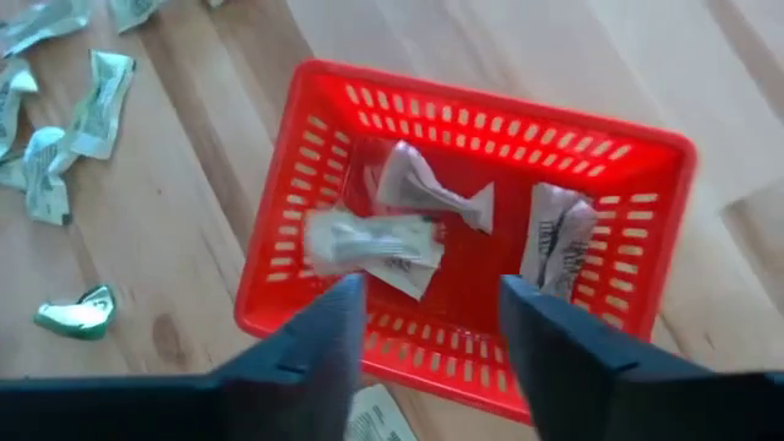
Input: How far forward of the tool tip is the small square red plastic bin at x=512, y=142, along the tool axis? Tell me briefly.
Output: About 8.0 centimetres.
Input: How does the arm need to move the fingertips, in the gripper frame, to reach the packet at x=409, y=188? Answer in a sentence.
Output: The packet at x=409, y=188 is 0.6 centimetres left, 0.3 centimetres up and 9.0 centimetres forward.
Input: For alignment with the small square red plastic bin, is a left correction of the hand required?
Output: no
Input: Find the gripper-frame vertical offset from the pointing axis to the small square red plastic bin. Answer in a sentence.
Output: That's 2.7 centimetres up, gripper frame.
